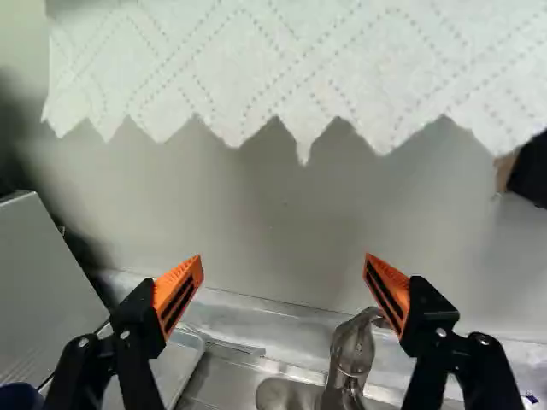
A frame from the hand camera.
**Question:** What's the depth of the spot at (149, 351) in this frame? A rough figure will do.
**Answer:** 113 millimetres.

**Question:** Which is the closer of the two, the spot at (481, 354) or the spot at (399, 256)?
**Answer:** The spot at (481, 354).

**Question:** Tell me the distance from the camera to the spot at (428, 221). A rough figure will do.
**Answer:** 254 millimetres.

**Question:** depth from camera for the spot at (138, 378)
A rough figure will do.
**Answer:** 85 millimetres.

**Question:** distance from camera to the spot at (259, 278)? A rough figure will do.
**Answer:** 371 millimetres.

